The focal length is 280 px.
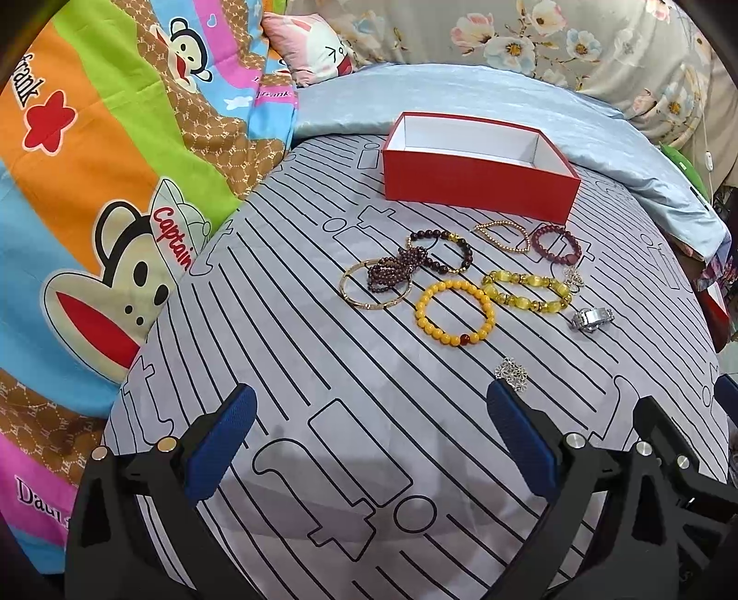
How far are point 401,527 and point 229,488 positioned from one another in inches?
4.58

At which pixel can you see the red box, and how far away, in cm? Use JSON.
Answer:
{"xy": [475, 185], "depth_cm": 27.8}

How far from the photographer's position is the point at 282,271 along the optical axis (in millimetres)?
264

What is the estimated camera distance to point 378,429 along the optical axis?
6.70 inches

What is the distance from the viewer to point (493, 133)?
1.202 ft

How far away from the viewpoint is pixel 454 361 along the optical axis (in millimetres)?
196

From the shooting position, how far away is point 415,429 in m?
0.168

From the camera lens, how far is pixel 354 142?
17.79 inches

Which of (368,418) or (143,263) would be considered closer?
(368,418)

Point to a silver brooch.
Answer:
(511, 373)

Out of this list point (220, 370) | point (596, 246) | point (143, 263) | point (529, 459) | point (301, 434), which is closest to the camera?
point (529, 459)

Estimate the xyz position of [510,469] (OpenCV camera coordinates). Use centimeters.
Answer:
(9.1, 10.8, 14.1)

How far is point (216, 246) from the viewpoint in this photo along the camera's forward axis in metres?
0.299

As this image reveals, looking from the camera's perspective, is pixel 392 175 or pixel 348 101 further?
pixel 348 101

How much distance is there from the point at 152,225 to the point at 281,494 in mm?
284

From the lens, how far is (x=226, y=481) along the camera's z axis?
14.7 cm

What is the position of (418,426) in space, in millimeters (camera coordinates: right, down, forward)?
(32, 82, 169)

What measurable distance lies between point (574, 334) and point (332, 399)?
0.673 ft

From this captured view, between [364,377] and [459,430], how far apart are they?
0.075m
